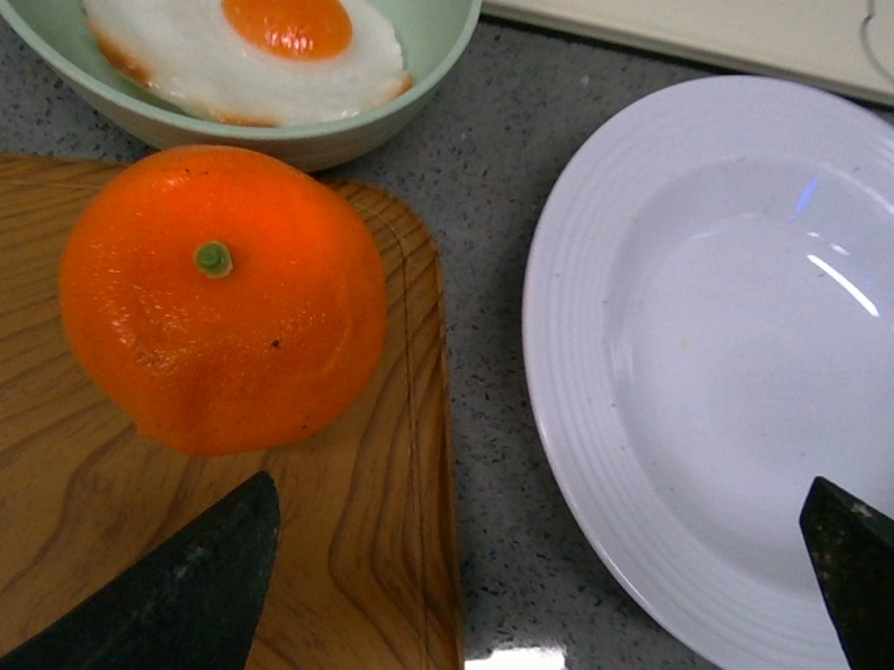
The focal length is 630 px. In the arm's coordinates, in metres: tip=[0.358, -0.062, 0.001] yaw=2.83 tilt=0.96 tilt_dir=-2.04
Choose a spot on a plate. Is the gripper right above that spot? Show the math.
Plate: at (750, 288)
Spot straight below the gripper: (433, 573)
Gap right in the image ≈ 0.122 m
Gap up in the image ≈ 0.115 m
Image right, in the arm's axes = (cos(yaw), sin(yaw)) = (cos(2.83), sin(2.83)) = (-0.952, 0.307)
Image up, in the arm's axes = (-sin(yaw), cos(yaw)) = (-0.307, -0.952)
Move = gap right × image right + gap up × image up = 0.122 × (-0.952, 0.307) + 0.115 × (-0.307, -0.952) = (-0.151, -0.072) m
New position = tip + move = (0.358, -0.062) + (-0.151, -0.072) = (0.207, -0.134) m
Length of the move = √((-0.151)² + (-0.072)²) = 0.167 m
Lined up (within 0.02 m)? 0.167 ≥ 0.02, so no
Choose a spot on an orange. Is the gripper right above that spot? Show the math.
Orange: at (243, 359)
Spot straight below the gripper: (433, 573)
Gap right in the image ≈ -0.054 m
Gap up in the image ≈ 0.034 m
Image right, in the arm's axes = (cos(yaw), sin(yaw)) = (cos(2.83), sin(2.83)) = (-0.952, 0.307)
Image up, in the arm's axes = (-sin(yaw), cos(yaw)) = (-0.307, -0.952)
Move = gap right × image right + gap up × image up = -0.054 × (-0.952, 0.307) + 0.034 × (-0.307, -0.952) = (0.041, -0.049) m
New position = tip + move = (0.358, -0.062) + (0.041, -0.049) = (0.399, -0.111) m
Length of the move = √(0.041² + (-0.049)²) = 0.064 m
Lined up (within 0.02 m)? 0.064 ≥ 0.02, so no
